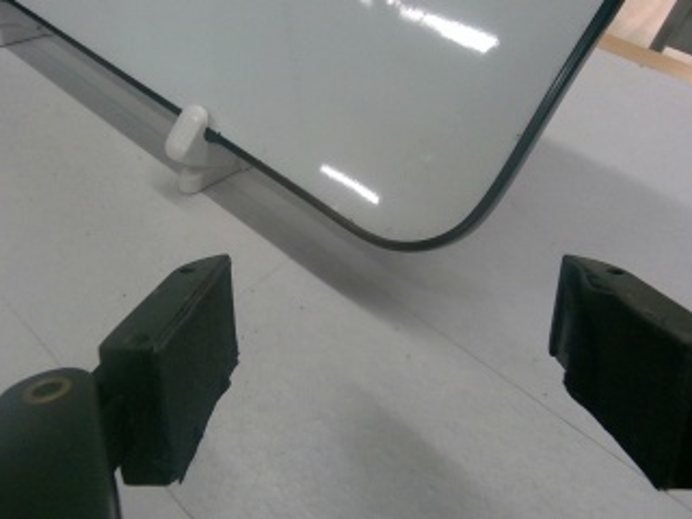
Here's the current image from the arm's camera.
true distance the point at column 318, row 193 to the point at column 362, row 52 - 5 cm
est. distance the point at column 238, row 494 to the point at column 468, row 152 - 12 cm
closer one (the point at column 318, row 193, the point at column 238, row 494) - the point at column 238, row 494
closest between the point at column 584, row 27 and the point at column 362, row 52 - the point at column 584, row 27
